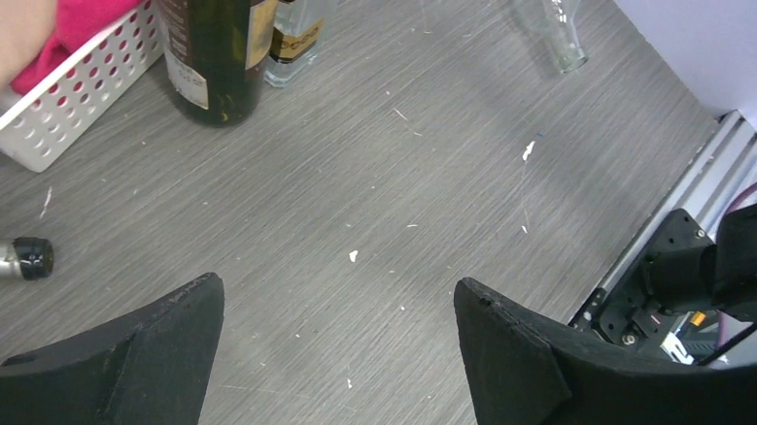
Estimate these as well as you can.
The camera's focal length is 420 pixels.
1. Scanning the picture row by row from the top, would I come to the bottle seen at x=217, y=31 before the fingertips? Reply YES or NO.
YES.
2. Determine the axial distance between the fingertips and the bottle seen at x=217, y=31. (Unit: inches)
6.6 inches from the fingertips.
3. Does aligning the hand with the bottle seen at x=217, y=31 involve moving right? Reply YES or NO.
NO
